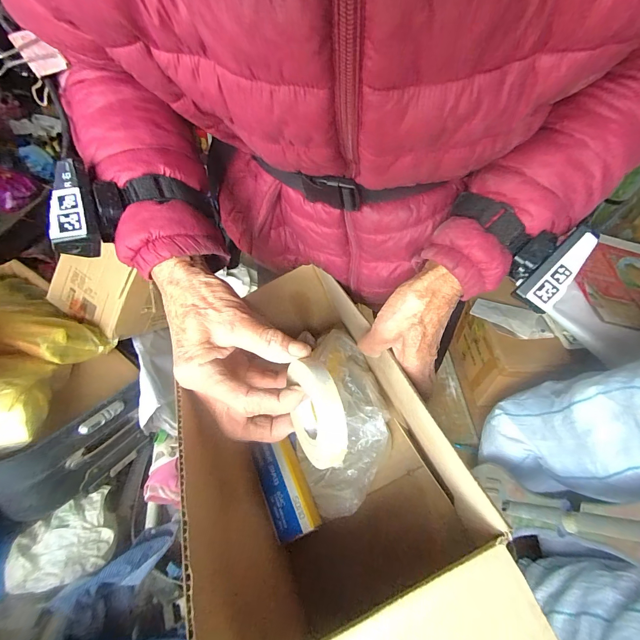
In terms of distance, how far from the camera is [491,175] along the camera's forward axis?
0.883 feet

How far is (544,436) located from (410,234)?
74.6 centimetres

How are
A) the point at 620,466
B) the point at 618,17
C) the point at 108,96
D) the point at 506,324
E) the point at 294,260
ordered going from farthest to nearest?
the point at 506,324 → the point at 620,466 → the point at 294,260 → the point at 108,96 → the point at 618,17

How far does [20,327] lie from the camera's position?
0.83 meters

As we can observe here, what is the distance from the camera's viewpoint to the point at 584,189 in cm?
24.7

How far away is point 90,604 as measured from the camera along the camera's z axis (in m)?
0.78

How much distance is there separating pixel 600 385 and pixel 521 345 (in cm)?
45.0

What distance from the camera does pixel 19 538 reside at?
76.8 cm

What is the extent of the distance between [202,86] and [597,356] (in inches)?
44.41

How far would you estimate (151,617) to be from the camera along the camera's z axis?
0.80 m

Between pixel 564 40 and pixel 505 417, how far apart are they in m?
0.97

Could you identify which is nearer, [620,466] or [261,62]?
[261,62]

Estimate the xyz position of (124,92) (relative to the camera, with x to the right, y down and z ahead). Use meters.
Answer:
(-0.157, -0.183, 0.264)

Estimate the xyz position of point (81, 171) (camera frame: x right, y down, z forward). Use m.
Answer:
(-0.182, -0.114, 0.251)

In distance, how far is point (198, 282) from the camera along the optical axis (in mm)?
243

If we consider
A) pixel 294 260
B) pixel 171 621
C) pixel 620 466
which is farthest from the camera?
pixel 171 621

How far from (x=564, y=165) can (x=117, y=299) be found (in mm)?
937

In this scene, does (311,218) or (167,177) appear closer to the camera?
(167,177)

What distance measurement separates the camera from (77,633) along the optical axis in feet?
2.44

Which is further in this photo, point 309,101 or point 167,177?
point 167,177

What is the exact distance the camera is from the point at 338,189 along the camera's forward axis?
0.944 feet

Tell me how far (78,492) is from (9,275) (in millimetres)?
756

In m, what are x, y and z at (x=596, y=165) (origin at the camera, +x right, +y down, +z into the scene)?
(0.207, -0.115, 0.240)
